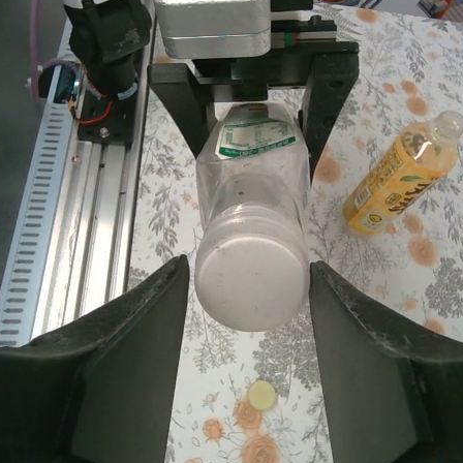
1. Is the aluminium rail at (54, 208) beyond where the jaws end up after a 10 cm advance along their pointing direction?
yes
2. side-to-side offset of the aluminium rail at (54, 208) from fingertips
23.8 cm to the left
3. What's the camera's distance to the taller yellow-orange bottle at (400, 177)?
roughly 41.2 cm
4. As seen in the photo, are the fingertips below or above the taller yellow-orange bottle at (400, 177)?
below
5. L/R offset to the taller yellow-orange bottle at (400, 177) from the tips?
15.1 cm to the right
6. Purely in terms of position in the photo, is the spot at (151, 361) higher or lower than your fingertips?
lower
